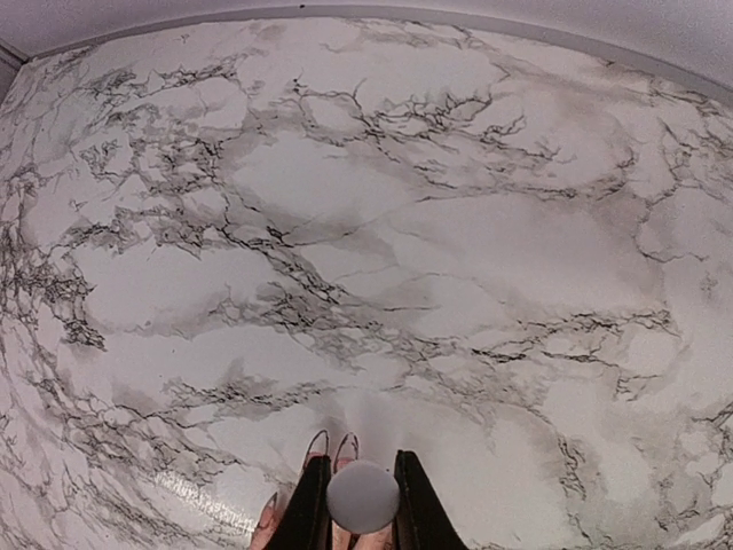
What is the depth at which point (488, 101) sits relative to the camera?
0.24 metres

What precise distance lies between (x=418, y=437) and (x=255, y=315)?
0.12 metres

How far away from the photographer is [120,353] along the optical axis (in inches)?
10.64

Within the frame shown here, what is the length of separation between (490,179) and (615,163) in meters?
0.09

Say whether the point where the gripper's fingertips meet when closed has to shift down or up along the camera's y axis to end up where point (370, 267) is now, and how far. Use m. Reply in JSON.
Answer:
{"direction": "up", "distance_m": 0.054}

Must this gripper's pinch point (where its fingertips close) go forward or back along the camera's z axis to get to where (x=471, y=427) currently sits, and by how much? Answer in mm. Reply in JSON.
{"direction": "forward", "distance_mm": 107}

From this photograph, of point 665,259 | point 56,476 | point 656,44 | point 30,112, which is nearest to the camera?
point 665,259

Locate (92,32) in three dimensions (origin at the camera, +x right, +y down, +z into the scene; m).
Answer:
(-0.375, -0.339, 0.401)

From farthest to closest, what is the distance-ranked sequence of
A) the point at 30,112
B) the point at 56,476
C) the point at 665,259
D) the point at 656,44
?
1. the point at 30,112
2. the point at 56,476
3. the point at 656,44
4. the point at 665,259

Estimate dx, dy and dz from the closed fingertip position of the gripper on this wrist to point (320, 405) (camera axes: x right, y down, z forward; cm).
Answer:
(-2.3, 2.7, 13.1)

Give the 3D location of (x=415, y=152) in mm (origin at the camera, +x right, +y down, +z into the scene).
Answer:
(37, -75, 241)

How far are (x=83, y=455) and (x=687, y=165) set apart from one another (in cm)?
52.3

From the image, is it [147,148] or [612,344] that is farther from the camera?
[147,148]

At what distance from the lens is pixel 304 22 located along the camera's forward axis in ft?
0.96

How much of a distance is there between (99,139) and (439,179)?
341 mm

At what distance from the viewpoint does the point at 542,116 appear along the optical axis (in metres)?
0.23

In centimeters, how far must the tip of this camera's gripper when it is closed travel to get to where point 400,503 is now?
2.5

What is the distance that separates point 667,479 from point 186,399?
0.32 m

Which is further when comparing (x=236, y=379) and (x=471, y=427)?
(x=236, y=379)

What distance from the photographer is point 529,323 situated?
0.671 feet

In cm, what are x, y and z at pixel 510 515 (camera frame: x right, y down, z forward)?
(8.7, 13.8, 18.4)

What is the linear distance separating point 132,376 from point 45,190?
0.27 metres

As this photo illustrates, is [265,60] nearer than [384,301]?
No

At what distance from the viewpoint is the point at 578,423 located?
186 mm

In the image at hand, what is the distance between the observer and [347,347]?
228 mm

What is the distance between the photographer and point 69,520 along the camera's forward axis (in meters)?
0.26

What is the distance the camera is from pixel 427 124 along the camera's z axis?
243 millimetres
